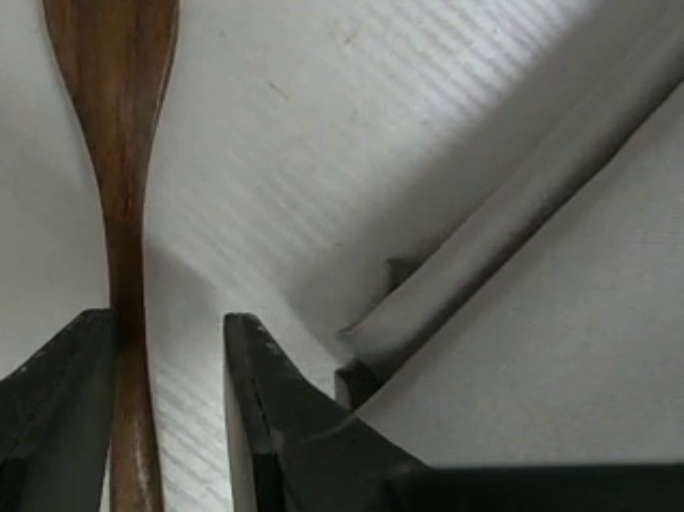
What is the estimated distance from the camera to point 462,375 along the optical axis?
148 mm

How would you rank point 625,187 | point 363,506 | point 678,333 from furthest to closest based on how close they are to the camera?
point 678,333 > point 625,187 > point 363,506

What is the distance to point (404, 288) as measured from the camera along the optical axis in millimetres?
145

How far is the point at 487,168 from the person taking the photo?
0.16 m

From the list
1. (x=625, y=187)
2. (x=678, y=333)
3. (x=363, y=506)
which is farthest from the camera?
(x=678, y=333)

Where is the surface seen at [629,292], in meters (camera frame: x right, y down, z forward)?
(0.049, 0.006, 0.154)

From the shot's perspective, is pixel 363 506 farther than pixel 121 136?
No

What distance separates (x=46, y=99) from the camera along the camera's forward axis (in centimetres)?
14.1

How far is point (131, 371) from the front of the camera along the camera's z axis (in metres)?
0.15

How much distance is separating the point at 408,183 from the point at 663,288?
0.05 m

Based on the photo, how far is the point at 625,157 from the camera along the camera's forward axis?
0.14 m

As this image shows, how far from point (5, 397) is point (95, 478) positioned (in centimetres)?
3.2

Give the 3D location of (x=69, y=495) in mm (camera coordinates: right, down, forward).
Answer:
(-33, 29, 99)

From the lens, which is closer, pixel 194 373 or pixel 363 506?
pixel 363 506

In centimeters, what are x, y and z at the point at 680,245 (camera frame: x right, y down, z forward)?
(5.8, -0.2, 15.7)

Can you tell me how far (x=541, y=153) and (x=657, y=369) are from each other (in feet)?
0.17

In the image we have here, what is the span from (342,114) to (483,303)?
0.04 meters

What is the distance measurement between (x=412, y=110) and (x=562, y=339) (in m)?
0.05

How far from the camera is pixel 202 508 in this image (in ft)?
0.56

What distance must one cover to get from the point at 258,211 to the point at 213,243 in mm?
10

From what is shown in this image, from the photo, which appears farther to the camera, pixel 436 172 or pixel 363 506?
pixel 436 172

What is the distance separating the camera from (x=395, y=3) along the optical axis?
5.81 inches

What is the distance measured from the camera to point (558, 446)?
159 mm
